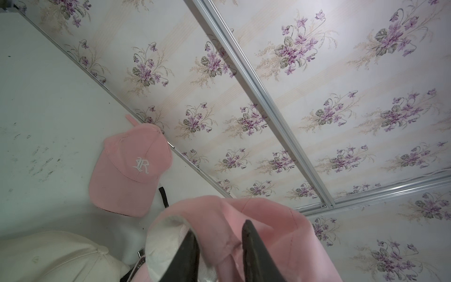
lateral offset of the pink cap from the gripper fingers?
Close to 23.4 cm to the left.

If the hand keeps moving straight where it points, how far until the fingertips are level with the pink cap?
29.4 cm ahead.

